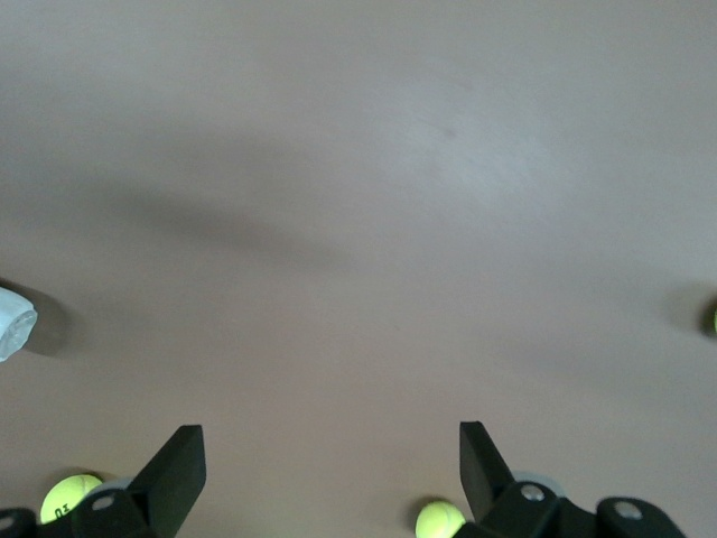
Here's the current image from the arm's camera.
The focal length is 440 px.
Q1. How far is point column 239, row 266 from me, looking through this camera (cm)?
A1. about 48.6 centimetres

Q2. Say whether point column 523, row 174 sits closer to the lens than point column 381, row 413 does.
A2. yes

Q3. How much distance separates the camera from point column 606, row 224 (cm)?
A3. about 49.6 centimetres

